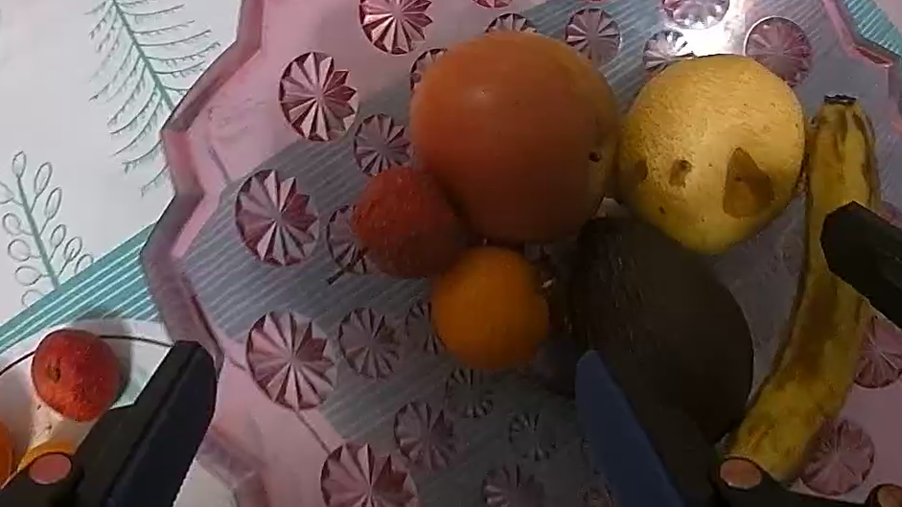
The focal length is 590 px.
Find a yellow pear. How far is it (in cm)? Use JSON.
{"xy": [709, 149], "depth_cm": 16.3}
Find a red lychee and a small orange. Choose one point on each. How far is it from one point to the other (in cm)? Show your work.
Red lychee: pixel (405, 222), depth: about 17.1 cm
Small orange: pixel (486, 307), depth: about 17.0 cm
Gap across the image: about 3.4 cm
Depth gap = 17.1 - 17.0 = 0.1 cm
Total distance = sqrt(gap across the image^2 + depth gap^2) = sqrt(3.4^2 + 0.1^2) = 3.4 cm
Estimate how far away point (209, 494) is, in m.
0.186
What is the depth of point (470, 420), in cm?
18.0
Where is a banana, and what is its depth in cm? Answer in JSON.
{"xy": [818, 307], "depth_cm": 14.8}
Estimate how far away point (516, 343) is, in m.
0.170
